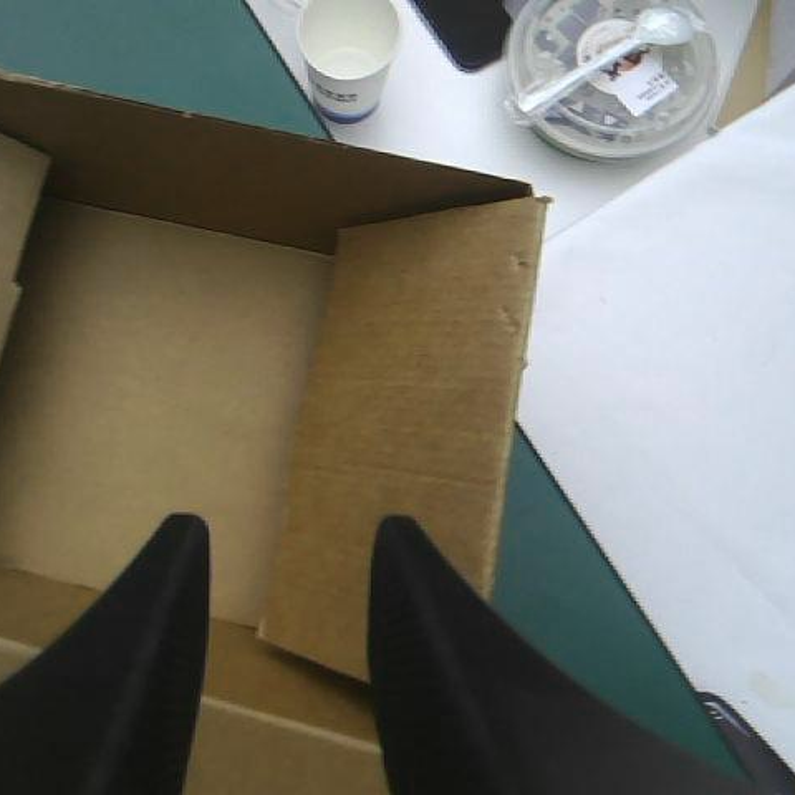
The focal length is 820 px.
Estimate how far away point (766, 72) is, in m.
0.50
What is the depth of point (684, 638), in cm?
42.4
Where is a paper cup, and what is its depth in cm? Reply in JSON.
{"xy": [350, 48], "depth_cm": 50.2}
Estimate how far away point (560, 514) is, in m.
0.37
